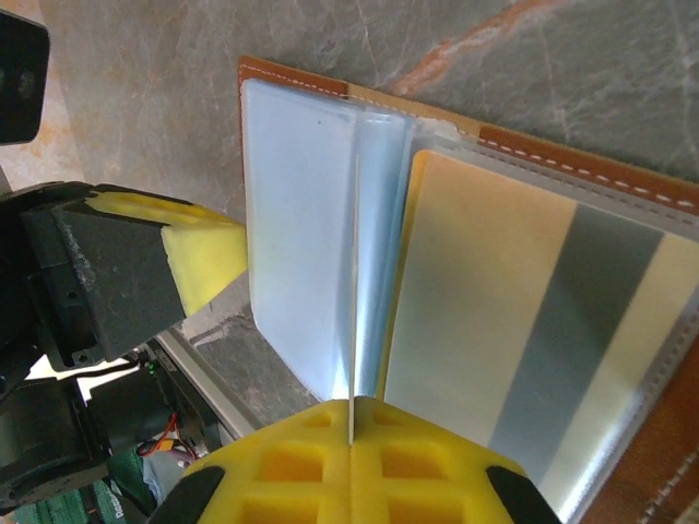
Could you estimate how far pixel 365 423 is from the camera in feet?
0.25

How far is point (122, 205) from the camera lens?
0.16 m

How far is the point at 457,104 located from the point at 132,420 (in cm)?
37.9

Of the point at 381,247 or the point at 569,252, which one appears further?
the point at 381,247

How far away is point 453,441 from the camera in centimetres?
7.1

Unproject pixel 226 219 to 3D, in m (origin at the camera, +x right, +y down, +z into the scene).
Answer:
(-0.053, -0.016, 0.177)

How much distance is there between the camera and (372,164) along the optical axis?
0.10 meters

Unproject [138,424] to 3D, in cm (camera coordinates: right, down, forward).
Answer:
(-18.4, 14.1, 36.1)

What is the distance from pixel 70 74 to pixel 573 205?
49.5 cm

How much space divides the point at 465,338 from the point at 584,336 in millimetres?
27

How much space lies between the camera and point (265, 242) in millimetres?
145

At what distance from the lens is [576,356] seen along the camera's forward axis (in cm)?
7.8

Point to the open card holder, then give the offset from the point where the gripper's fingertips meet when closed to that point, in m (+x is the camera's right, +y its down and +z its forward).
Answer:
(295, 219), offset (-0.018, -0.047, 0.033)

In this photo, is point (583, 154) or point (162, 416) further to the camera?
point (162, 416)

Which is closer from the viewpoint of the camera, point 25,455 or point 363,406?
point 363,406

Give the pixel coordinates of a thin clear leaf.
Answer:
(355, 273)

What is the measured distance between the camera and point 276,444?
71 millimetres

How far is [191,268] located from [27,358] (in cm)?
6.8

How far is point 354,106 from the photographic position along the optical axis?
0.10 m
